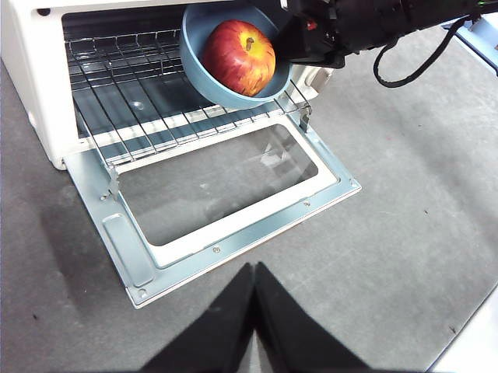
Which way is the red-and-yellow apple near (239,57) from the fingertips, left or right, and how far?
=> Left 0.6 inches
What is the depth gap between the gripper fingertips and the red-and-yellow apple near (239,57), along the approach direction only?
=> Approximately 10.2 inches
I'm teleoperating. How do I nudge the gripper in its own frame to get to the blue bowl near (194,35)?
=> Left 2.4 inches, up 3.5 inches, forward 11.1 inches
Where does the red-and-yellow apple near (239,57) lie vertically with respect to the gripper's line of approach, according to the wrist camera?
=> Up 2.7 inches
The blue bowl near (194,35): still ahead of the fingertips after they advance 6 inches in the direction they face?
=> Yes
